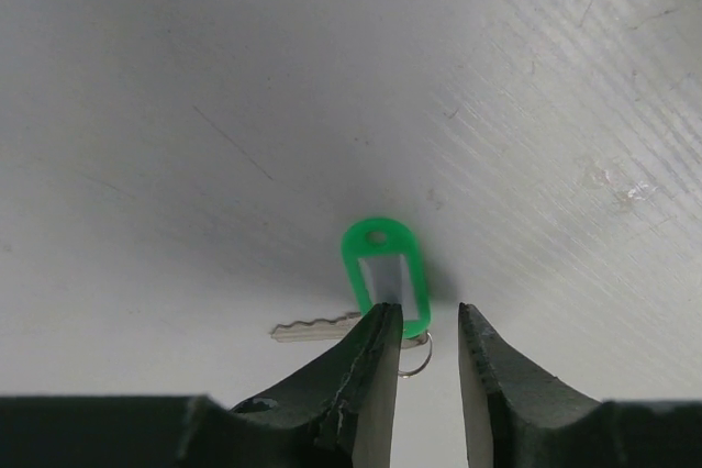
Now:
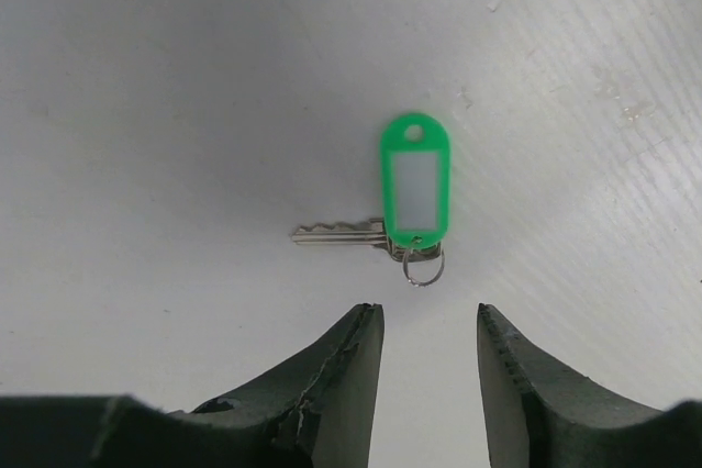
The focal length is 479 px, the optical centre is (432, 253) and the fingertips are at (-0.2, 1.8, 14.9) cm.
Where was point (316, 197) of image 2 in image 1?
[289, 299]
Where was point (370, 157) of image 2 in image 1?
[337, 261]
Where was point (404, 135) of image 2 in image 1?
[370, 240]
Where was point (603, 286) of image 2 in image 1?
[614, 352]
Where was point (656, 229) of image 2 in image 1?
[668, 299]
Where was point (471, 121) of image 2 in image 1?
[442, 220]
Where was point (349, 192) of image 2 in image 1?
[322, 292]
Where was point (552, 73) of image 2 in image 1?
[528, 167]
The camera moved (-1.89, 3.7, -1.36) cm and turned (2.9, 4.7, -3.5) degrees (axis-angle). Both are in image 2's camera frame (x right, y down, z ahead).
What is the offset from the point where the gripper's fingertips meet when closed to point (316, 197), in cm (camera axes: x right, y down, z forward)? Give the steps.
Match in image 1: (289, 299)
Lens distortion: small
Without the rotation = (289, 299) rotated by (-2.9, -4.7, 3.5) degrees = (241, 315)
Disparity in y = 315 − 197 = 118 px
Pixels from centre = 315 − 253 = 62 px
Depth = (focal length × move down − pixels from centre × move ahead) / disparity = (479 × 3.7 − 62 × (-1.36)) / 118 = (1772.3 − (-84.32)) / 118 = 1856.62 / 118 = 15.7 cm
Right of the camera = (x − centre x) × depth / focal length = (316 − 432) × 15.7 / 479 = -3.8 cm
Down from the camera = (y − centre y) × depth / focal length = (197 − 253) × 15.7 / 479 = -1.8 cm
From the fingertips = (right, down, depth) − fingertips = (-3.8, -1.8, 15.7) − (-0.2, 1.8, 14.9) = (-3.6, -3.6, 0.8) cm
Between the fingers? no
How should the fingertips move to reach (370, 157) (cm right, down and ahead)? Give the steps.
Match in image 1: (337, 261)
Lens distortion: small
Without the rotation = (337, 261) rotated by (-2.9, -4.7, 3.5) degrees = (294, 279)
Disparity in y = 279 − 157 = 122 px
Pixels from centre = 279 − 253 = 26 px
Depth = (focal length × move down − pixels from centre × move ahead) / disparity = (479 × 3.7 − 26 × (-1.36)) / 122 = (1772.3 − (-35.36)) / 122 = 1807.66 / 122 = 14.8 cm
Right of the camera = (x − centre x) × depth / focal length = (370 − 432) × 14.8 / 479 = -1.9 cm
Down from the camera = (y − centre y) × depth / focal length = (157 − 253) × 14.8 / 479 = -3.0 cm
From the fingertips = (right, down, depth) − fingertips = (-1.9, -3.0, 14.8) − (-0.2, 1.8, 14.9) = (-1.7, -4.8, -0.1) cm
Between the fingers? no
